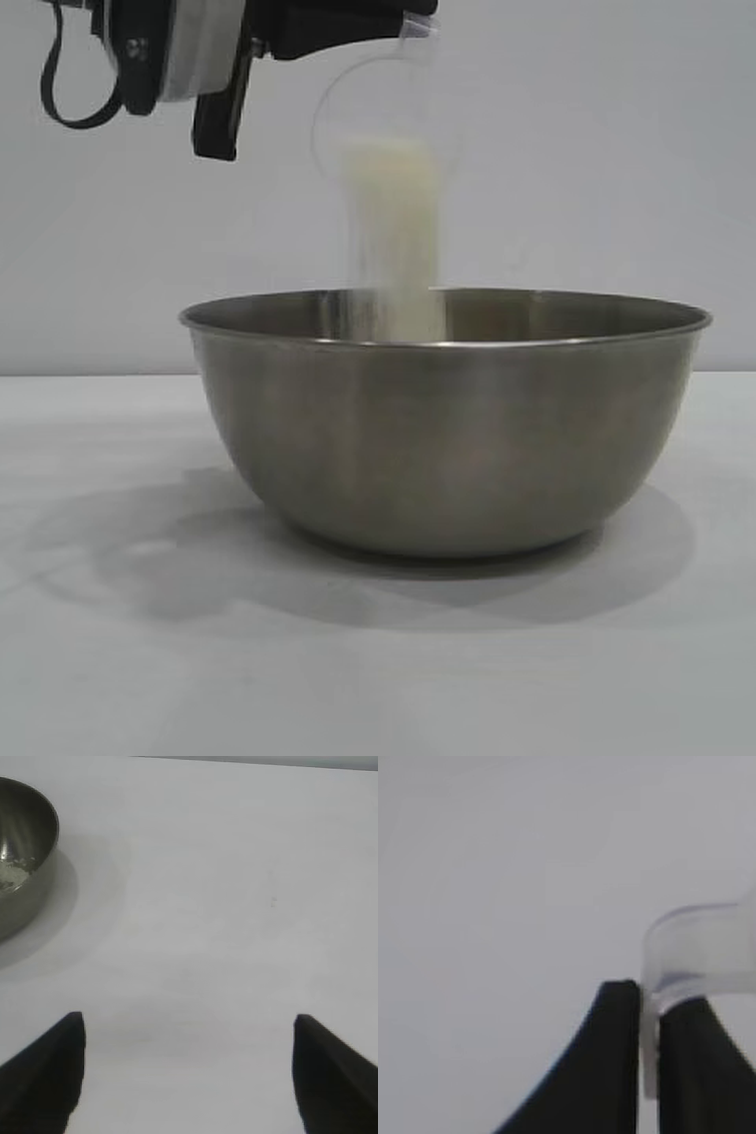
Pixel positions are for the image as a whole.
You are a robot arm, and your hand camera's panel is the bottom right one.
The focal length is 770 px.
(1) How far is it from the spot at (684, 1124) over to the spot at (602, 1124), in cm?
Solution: 0.9 cm
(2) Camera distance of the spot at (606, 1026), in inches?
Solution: 4.1 in
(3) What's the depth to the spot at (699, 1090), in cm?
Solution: 8.8 cm
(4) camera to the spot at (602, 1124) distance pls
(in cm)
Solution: 8.2 cm
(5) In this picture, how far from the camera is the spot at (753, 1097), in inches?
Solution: 3.4 in
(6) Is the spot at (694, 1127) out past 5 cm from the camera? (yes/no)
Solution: yes
